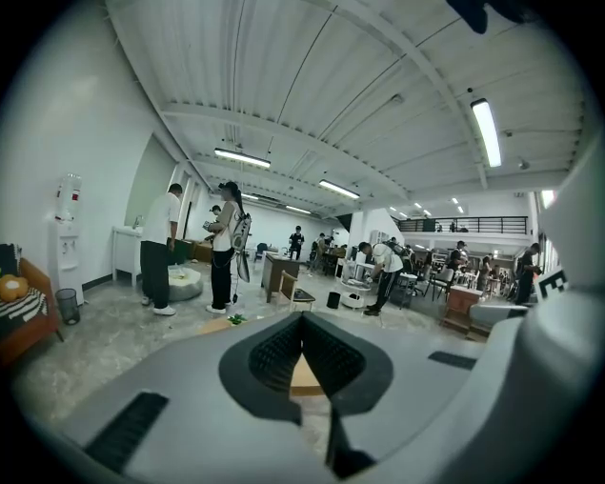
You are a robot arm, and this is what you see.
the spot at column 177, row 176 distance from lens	2.82 m.
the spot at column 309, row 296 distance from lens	1.75 m.
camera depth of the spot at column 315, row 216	5.55 m.
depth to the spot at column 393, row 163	2.33 m.
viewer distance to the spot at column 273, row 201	5.08 m.
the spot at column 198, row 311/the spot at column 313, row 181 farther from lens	The spot at column 313, row 181.
